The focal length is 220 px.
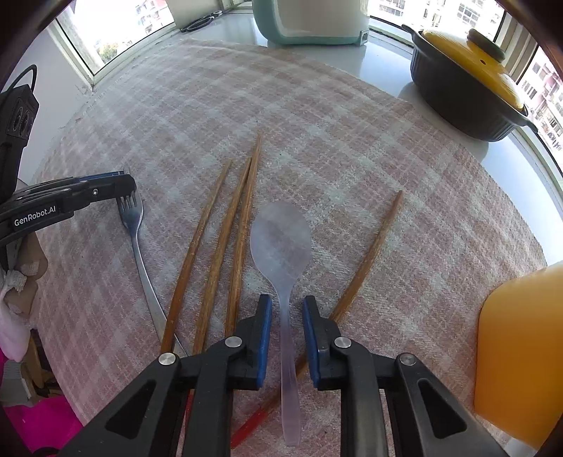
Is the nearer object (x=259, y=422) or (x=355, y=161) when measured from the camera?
(x=259, y=422)

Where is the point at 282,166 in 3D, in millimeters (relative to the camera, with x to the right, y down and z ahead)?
(-1, -57, 151)

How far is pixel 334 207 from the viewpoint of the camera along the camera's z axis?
0.139 m

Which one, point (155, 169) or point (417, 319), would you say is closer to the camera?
point (417, 319)

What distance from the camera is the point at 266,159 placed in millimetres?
153

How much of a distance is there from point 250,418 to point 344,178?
17.7 centimetres

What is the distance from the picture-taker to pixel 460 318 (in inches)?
4.39

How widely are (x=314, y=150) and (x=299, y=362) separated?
0.484 feet

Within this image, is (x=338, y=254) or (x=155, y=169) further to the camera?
(x=155, y=169)

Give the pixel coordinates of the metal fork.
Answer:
[135,239]

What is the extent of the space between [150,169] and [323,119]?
0.161 m

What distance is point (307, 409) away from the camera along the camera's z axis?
0.107 metres

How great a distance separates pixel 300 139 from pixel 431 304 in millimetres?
156

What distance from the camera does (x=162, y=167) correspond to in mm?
162

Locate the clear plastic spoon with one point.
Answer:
[282, 239]

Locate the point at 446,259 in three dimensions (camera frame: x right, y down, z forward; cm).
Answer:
(11.7, 1.1, 12.4)

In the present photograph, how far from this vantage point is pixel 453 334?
10.9 cm

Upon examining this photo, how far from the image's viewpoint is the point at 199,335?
12.3cm

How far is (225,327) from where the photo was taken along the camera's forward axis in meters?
0.125
